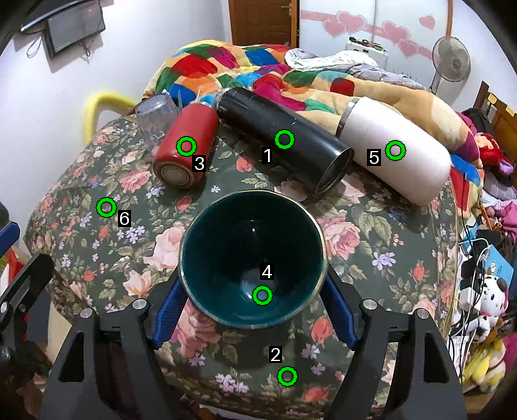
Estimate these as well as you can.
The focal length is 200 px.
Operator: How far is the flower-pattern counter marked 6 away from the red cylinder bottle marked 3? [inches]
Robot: around 6.2 inches
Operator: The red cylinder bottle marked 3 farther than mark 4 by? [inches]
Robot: around 2.3 inches
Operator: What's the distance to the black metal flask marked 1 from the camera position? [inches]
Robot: around 7.4 inches
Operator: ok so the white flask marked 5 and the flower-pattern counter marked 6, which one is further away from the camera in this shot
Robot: the flower-pattern counter
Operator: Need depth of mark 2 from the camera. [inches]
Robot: around 4.8 inches
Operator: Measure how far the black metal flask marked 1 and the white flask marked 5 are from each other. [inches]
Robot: around 4.7 inches
